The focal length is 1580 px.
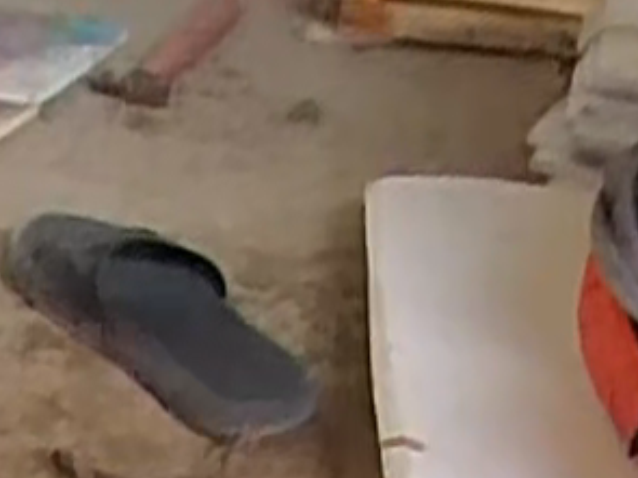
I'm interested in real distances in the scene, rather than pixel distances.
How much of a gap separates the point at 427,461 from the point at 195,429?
180 mm

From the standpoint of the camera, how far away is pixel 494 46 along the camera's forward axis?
1820 millimetres

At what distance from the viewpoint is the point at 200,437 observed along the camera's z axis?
1013 millimetres

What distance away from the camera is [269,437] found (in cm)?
103.3

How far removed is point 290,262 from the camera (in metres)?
1.259

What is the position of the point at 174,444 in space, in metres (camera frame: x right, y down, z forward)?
(-0.092, 0.131, 0.999)

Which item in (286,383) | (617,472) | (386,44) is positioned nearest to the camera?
(617,472)

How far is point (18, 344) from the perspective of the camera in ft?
3.581

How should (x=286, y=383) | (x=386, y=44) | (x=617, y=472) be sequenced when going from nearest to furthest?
(x=617, y=472) → (x=286, y=383) → (x=386, y=44)

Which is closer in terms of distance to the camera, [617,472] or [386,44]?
[617,472]

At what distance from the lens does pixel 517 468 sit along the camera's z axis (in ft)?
3.033

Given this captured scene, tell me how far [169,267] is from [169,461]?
21.6 cm

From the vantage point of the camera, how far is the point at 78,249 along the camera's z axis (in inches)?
45.41

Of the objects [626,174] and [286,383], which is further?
[286,383]

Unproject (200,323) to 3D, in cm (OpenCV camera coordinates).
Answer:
(-8.4, 6.0, 111.9)

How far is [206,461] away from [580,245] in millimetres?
408

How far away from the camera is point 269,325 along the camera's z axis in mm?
1173

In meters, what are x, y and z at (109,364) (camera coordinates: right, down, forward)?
(-0.142, 0.085, 1.061)

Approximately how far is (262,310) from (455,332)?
0.146 metres

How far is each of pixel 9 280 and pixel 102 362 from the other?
142 millimetres

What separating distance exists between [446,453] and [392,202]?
0.268 meters

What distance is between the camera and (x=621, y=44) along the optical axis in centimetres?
143.1
